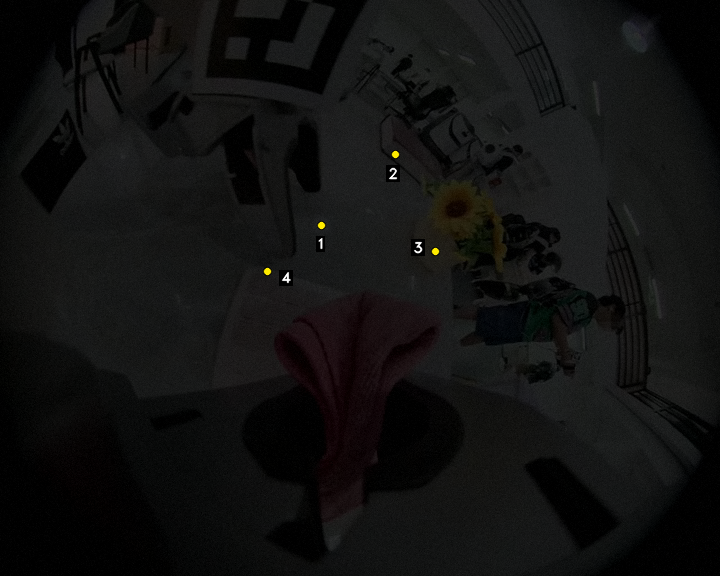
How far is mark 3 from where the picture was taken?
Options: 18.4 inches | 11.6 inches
11.6 inches
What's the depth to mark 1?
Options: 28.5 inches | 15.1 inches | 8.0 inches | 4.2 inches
8.0 inches
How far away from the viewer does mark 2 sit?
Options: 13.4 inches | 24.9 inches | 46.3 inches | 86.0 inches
13.4 inches
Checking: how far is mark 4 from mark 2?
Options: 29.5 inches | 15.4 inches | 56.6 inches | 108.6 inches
15.4 inches
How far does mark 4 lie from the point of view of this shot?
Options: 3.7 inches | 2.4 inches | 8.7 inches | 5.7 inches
5.7 inches
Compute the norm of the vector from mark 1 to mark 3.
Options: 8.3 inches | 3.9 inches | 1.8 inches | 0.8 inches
8.3 inches
